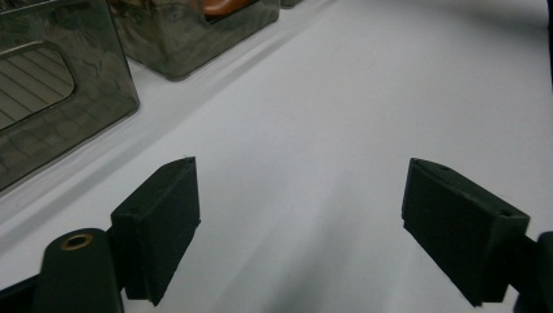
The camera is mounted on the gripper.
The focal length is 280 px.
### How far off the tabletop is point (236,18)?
2.6 centimetres.

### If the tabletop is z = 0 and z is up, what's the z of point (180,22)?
4.3 centimetres.

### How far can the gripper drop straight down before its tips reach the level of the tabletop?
4.5 centimetres.

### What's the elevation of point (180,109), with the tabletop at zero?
0.0 centimetres.

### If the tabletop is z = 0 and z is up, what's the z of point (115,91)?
2.2 centimetres.

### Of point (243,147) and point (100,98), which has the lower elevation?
Point (243,147).

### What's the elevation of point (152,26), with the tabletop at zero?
4.1 centimetres.

